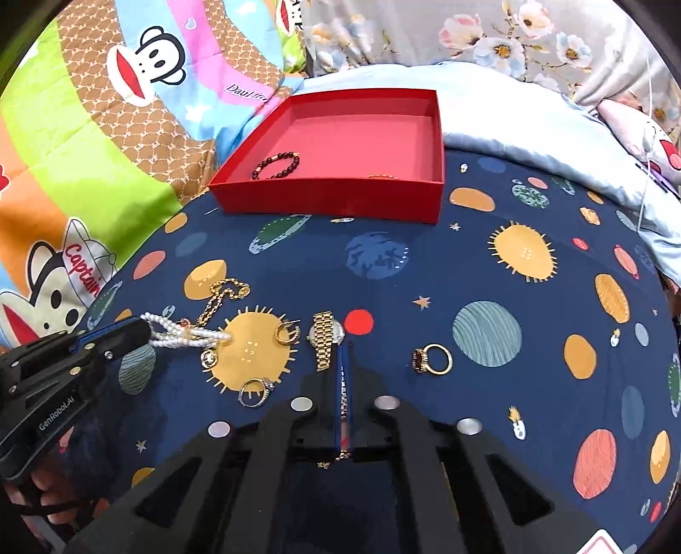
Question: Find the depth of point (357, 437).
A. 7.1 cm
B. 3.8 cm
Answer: A

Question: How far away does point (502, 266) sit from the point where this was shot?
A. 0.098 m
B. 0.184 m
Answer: B

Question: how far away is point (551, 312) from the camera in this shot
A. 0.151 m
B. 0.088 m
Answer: A

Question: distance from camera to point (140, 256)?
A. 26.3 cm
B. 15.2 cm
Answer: A

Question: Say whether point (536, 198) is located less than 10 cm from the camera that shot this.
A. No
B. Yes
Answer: A

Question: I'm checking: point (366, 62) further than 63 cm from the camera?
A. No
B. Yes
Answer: B

